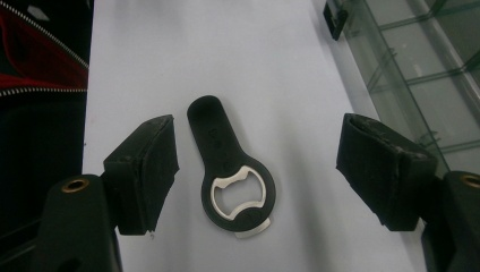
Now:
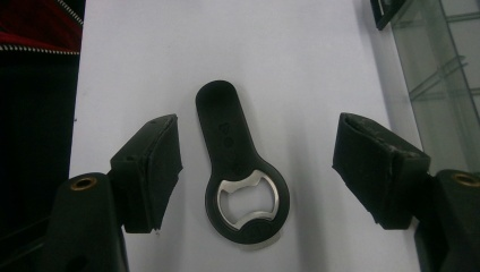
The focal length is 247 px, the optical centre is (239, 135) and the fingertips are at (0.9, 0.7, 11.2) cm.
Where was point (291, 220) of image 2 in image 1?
[282, 208]
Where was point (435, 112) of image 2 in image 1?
[390, 100]
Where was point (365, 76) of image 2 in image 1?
[329, 78]
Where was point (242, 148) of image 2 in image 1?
[230, 148]
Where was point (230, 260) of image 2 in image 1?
[228, 249]
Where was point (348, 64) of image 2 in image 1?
[314, 70]
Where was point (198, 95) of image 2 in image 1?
[189, 109]
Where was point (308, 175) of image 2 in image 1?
[292, 167]
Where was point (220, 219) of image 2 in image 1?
[216, 212]
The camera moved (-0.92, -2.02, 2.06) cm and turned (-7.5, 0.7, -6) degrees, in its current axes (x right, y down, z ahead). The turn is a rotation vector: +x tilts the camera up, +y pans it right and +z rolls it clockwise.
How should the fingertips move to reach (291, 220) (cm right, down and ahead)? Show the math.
Match in image 1: (282, 208)
Lens distortion: small
Corrected for the turn = (282, 208) rotated by (7.5, -0.7, 6) degrees = (272, 178)
Shift in y = 178 - 220 = -42 px
Pixels from centre = 178 - 135 = 43 px
Depth = (focal length * move down - pixels from centre * move ahead) / shift = (247 * (-2.02) - 43 * 2.06) / (-42) = (-498.94 - 88.58) / (-42) = -587.52 / (-42) = 14.0 cm
Right of the camera = (x - centre x) * depth / focal length = (291 - 239) * 14.0 / 247 = 2.9 cm
Down from the camera = (y - centre y) * depth / focal length = (220 - 135) * 14.0 / 247 = 4.8 cm
From the fingertips = (right, down, depth) - fingertips = (2.9, 4.8, 14.0) - (0.9, 0.7, 11.2) = (2.0, 4.1, 2.8) cm
Between the fingers? no
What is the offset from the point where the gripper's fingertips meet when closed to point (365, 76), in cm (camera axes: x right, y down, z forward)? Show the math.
Match in image 1: (329, 78)
Lens distortion: small
Corrected for the turn = (329, 78) rotated by (7.5, -0.7, 6) degrees = (336, 53)
Shift in x = 336 - 365 = -29 px
Pixels from centre = 336 - 239 = 97 px
Depth = (focal length * move right - pixels from centre * move ahead) / shift = (247 * (-0.92) - 97 * 2.06) / (-29) = (-227.24 - 199.82) / (-29) = -427.06 / (-29) = 14.7 cm
Right of the camera = (x - centre x) * depth / focal length = (365 - 239) * 14.7 / 247 = 7.5 cm
Down from the camera = (y - centre y) * depth / focal length = (76 - 135) * 14.7 / 247 = -3.5 cm
From the fingertips = (right, down, depth) - fingertips = (7.5, -3.5, 14.7) - (0.9, 0.7, 11.2) = (6.6, -4.2, 3.5) cm
Between the fingers? no
